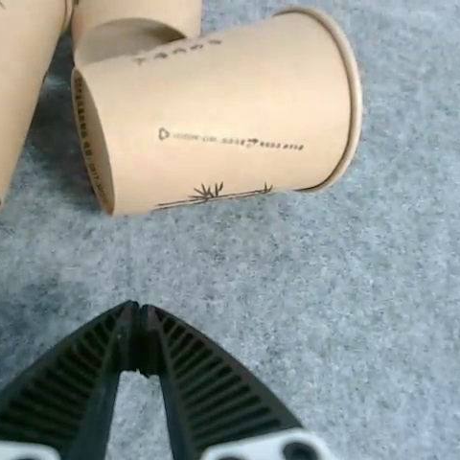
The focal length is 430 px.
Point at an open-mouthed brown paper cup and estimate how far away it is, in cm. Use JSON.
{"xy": [246, 110], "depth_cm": 14.1}
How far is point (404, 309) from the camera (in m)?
0.197
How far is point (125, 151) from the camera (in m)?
0.133
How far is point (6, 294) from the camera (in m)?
0.161
